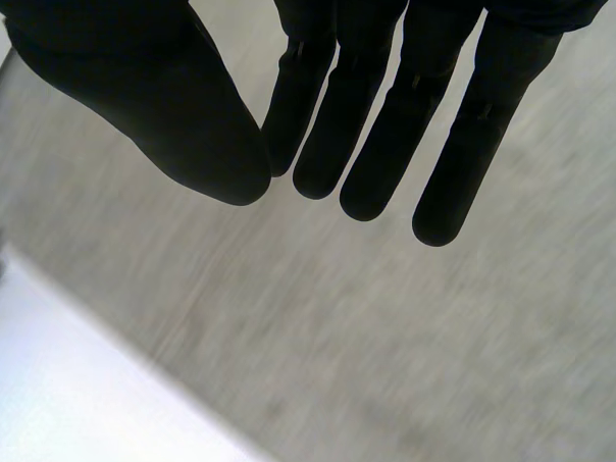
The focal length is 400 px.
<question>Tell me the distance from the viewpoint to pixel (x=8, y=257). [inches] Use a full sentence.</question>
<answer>The estimated depth of pixel (x=8, y=257) from the camera is 27.5 inches.</answer>
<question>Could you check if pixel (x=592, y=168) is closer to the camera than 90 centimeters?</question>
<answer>Yes.</answer>
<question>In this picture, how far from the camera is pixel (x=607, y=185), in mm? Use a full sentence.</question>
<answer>The distance from the camera to pixel (x=607, y=185) is 516 millimeters.</answer>
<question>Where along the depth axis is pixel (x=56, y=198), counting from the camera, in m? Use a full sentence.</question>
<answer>The range from the camera to pixel (x=56, y=198) is 0.730 meters.</answer>
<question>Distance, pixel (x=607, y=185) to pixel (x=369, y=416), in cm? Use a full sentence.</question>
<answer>Measured in 3D, the distance from pixel (x=607, y=185) to pixel (x=369, y=416) is 45.0 centimeters.</answer>
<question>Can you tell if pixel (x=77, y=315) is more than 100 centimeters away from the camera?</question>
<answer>No.</answer>
